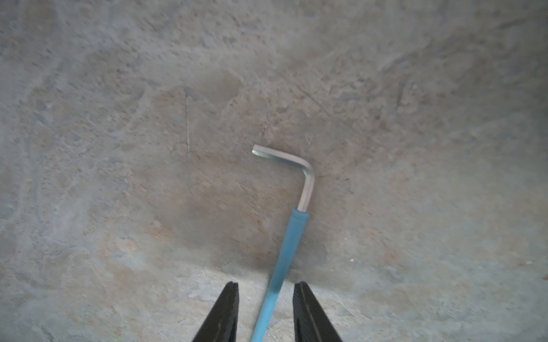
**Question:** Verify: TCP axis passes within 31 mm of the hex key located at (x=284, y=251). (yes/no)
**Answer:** Yes

